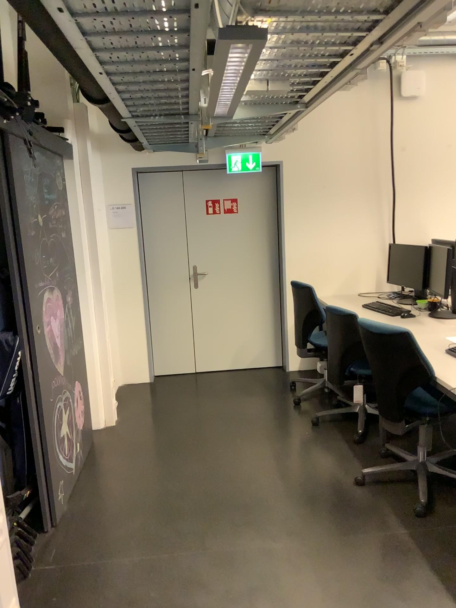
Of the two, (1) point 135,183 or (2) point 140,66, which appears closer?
(2) point 140,66

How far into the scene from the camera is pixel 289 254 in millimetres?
4801

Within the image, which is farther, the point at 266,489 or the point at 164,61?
the point at 266,489

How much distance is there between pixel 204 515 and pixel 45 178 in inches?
80.0

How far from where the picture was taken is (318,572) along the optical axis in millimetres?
2236

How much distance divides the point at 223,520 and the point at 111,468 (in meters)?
0.94

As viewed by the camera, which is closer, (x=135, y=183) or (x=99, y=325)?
(x=99, y=325)

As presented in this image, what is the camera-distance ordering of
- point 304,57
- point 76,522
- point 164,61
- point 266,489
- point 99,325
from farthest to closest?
point 99,325, point 266,489, point 76,522, point 304,57, point 164,61

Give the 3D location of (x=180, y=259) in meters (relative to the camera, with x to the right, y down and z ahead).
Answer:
(-0.45, -0.37, 4.93)

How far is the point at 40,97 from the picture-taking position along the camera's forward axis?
3385 mm

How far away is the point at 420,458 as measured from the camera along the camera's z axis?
8.79 feet

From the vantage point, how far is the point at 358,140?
4664 mm

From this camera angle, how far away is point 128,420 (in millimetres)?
3959

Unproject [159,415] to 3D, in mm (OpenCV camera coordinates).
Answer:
(-542, 945, 4035)

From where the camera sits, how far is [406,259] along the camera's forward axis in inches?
166

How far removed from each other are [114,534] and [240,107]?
223cm

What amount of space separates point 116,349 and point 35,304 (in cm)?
202

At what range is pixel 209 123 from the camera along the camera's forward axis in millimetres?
2912

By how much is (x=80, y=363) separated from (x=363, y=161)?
10.2ft

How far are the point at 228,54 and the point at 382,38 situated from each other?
1.69 feet

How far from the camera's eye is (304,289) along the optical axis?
408 cm

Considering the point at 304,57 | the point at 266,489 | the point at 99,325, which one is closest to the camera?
the point at 304,57

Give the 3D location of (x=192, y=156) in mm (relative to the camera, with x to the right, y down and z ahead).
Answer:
(-310, -1259, 4523)
